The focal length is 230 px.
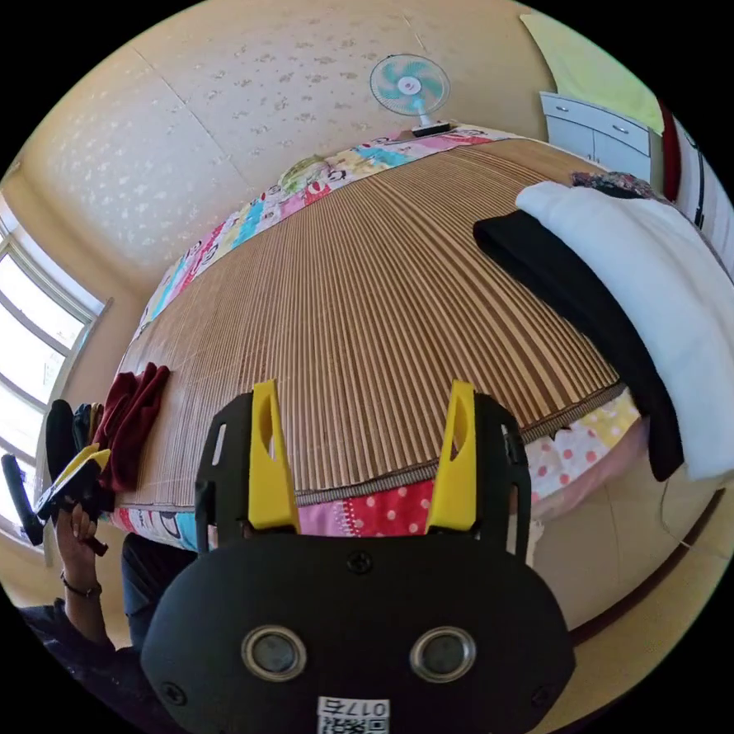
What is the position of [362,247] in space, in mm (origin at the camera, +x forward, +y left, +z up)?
(381, 7, 212)

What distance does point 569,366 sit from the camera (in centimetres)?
17.1

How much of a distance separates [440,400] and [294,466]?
160mm

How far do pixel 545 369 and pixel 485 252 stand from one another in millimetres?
182

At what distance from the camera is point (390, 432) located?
0.667 ft

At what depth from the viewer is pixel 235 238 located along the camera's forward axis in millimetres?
789

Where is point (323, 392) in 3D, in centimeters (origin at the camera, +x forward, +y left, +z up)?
(25.1, 4.8, -2.7)

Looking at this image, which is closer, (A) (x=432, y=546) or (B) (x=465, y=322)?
(A) (x=432, y=546)

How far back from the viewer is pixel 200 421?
0.31m

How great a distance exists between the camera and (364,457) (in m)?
0.20

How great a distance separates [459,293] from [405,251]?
0.13 m

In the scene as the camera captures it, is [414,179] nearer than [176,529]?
No

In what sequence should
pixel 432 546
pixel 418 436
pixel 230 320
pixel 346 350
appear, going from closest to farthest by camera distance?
pixel 432 546
pixel 418 436
pixel 346 350
pixel 230 320

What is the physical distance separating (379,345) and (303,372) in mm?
99

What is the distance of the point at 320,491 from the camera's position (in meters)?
0.19

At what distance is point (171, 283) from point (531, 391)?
155.1cm

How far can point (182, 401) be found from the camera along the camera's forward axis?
35.8 centimetres

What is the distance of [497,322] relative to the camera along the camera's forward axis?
0.730ft

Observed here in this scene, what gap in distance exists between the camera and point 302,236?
0.51 metres

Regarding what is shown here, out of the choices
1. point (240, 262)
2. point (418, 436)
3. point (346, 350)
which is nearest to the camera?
point (418, 436)

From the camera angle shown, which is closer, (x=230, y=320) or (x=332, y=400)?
(x=332, y=400)

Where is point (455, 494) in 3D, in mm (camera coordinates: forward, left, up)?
(63, -28, -39)

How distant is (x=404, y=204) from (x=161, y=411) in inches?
27.06
